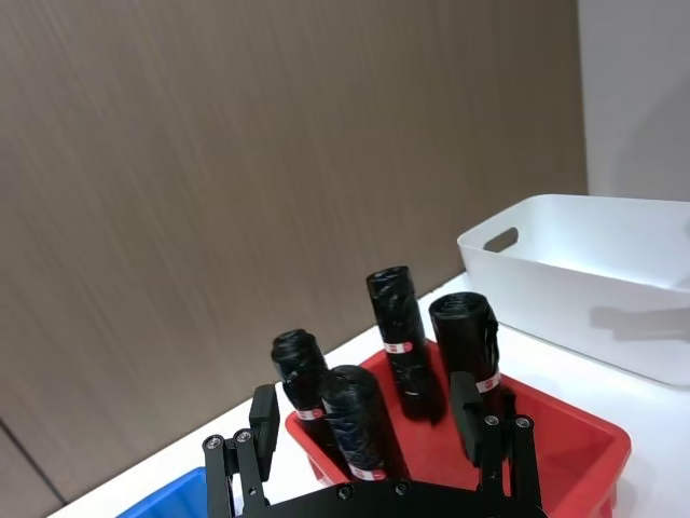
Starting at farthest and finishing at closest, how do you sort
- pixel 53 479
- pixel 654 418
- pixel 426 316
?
pixel 426 316 > pixel 53 479 > pixel 654 418

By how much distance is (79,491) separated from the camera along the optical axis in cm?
48.0

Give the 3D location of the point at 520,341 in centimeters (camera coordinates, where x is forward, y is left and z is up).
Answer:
(52.2, -21.4, -11.0)

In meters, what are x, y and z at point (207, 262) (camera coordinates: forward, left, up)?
(0.515, 0.169, -0.012)

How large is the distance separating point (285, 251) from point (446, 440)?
298mm

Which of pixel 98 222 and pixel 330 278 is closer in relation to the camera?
pixel 98 222

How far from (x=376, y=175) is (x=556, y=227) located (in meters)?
0.287

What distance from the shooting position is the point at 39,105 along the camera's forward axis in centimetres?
41.4

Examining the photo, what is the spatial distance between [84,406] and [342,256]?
359 millimetres

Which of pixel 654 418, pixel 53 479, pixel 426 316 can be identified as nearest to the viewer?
pixel 654 418

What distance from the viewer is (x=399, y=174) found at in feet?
2.068

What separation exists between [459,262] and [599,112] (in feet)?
1.299

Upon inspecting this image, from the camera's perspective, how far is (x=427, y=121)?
25.14 inches

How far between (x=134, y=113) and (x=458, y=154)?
1.528 feet

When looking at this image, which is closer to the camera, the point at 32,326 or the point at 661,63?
the point at 32,326

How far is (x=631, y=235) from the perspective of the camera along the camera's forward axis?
0.553 m

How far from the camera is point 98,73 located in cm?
43.4

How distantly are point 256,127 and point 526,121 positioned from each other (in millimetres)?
485

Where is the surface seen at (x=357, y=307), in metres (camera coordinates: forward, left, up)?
(0.634, -0.015, -0.081)

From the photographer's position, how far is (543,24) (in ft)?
2.357

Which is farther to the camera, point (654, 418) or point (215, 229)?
point (215, 229)

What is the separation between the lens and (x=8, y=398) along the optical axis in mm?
435

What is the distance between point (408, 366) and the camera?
1.400ft
